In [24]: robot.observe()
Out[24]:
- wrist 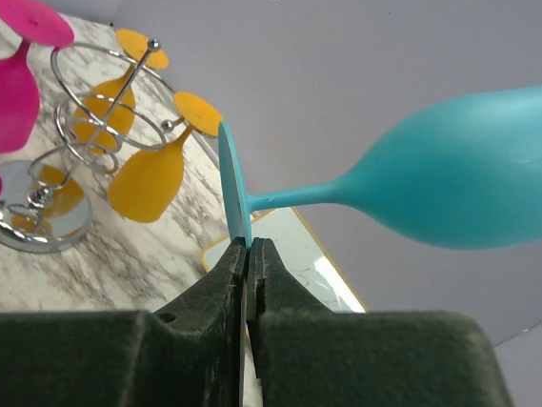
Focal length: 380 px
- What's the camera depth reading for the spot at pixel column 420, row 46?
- 69.3 centimeters
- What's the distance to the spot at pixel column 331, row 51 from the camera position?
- 77.1 centimeters
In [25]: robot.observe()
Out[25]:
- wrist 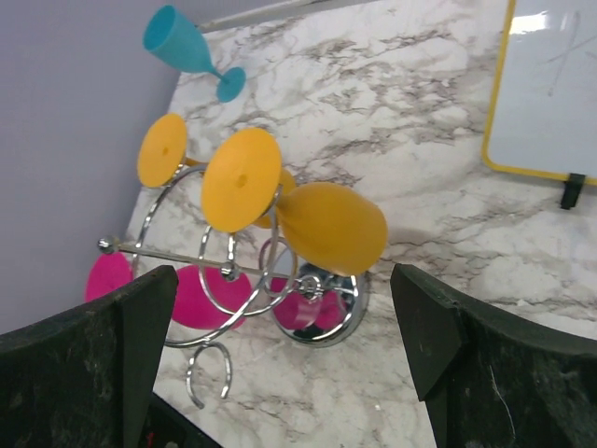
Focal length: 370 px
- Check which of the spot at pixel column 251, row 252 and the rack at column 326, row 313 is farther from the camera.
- The spot at pixel column 251, row 252
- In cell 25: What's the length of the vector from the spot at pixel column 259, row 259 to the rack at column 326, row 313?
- 14.5 centimeters
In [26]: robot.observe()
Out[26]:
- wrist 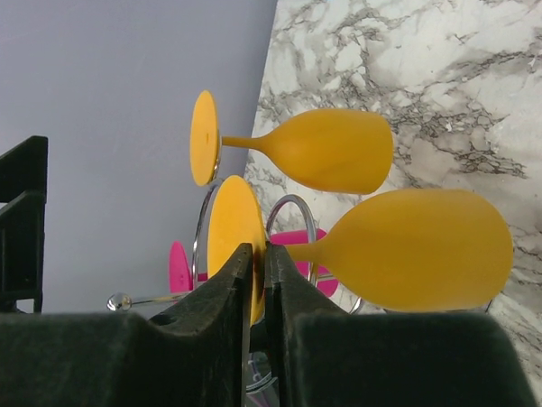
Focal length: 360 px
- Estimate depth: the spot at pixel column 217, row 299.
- 8.6 centimeters
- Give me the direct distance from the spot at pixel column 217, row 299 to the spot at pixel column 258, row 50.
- 74.3 centimeters
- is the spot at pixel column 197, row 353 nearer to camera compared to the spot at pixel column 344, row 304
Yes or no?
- Yes
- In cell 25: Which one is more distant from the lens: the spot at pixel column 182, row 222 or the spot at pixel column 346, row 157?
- The spot at pixel column 182, row 222
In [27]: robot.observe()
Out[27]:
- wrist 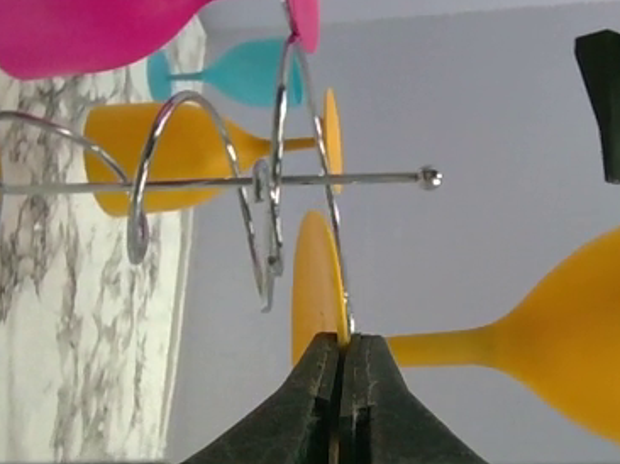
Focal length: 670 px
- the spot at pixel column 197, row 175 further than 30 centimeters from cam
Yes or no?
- Yes
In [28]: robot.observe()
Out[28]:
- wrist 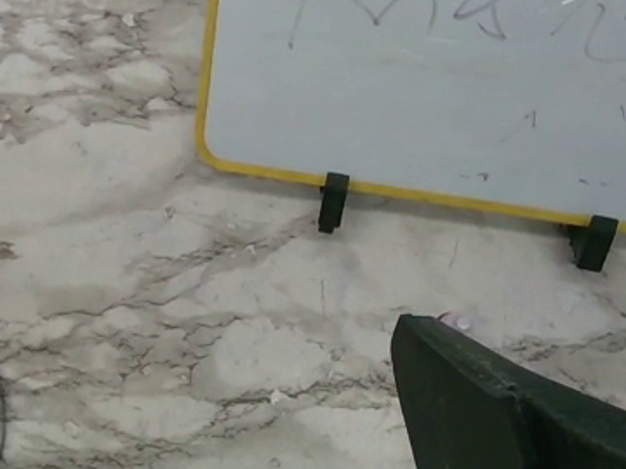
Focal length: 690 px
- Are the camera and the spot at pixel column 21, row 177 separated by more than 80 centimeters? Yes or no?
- No
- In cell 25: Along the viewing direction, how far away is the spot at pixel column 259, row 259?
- 55.5 centimeters
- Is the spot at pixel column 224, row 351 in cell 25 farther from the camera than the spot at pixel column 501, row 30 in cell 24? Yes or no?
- No
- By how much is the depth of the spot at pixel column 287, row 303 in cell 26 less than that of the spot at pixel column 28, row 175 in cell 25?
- 57.9 centimeters
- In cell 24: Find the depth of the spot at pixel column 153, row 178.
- 46.6 centimeters
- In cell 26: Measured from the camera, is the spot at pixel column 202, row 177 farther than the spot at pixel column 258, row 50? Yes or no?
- No
